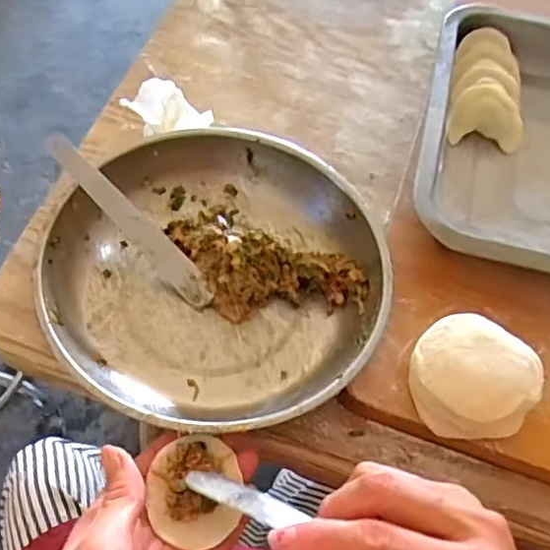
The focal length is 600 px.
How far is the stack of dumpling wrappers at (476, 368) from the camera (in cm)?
34.8
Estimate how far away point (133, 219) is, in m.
0.409
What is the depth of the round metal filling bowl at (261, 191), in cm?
39.7
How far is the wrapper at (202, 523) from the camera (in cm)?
33.0
